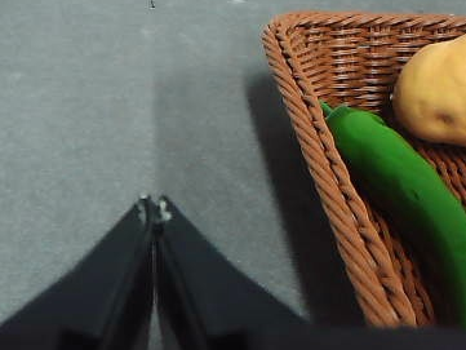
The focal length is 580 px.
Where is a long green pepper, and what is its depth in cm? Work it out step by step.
Position in the image: (400, 184)
Edges: (396, 227), (451, 193)
Apparent size = sqrt((451 - 396)**2 + (227 - 193)**2) = 65 px
Actual size ~ 2.9 cm
Distance = focal length * actual size / apparent size = 580 * 2.9 / 65 = 25.9 cm
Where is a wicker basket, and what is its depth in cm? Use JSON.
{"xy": [338, 58], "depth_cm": 36.2}
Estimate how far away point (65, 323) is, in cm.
8.0
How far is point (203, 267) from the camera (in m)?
0.096
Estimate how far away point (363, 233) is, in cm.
21.3
